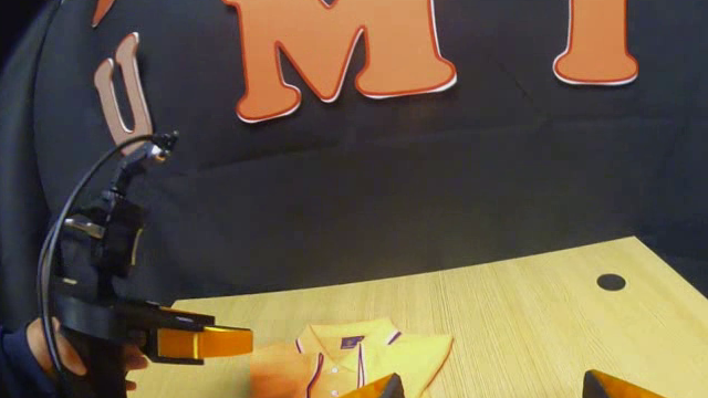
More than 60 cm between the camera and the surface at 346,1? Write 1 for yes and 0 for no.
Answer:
0
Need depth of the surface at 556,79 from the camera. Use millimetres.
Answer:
451 mm
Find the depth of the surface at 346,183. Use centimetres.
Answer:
59.3 cm
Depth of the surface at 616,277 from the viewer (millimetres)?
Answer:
458 mm
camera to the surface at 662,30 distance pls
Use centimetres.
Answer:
36.0 cm
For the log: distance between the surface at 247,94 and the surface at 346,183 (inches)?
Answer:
9.5 in
